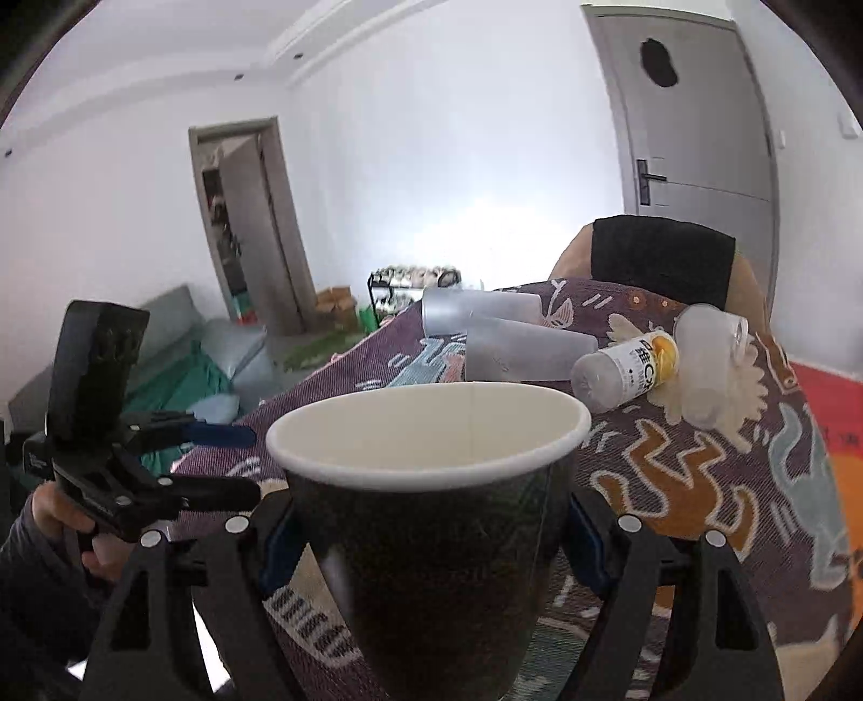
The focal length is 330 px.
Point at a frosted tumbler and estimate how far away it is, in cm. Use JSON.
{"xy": [447, 308], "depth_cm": 52.5}
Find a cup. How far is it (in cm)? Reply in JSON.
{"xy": [432, 495], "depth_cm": 5.3}
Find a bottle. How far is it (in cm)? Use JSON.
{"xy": [612, 376], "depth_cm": 28.5}
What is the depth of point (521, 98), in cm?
127.2
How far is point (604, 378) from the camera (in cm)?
29.0
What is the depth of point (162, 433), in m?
0.168
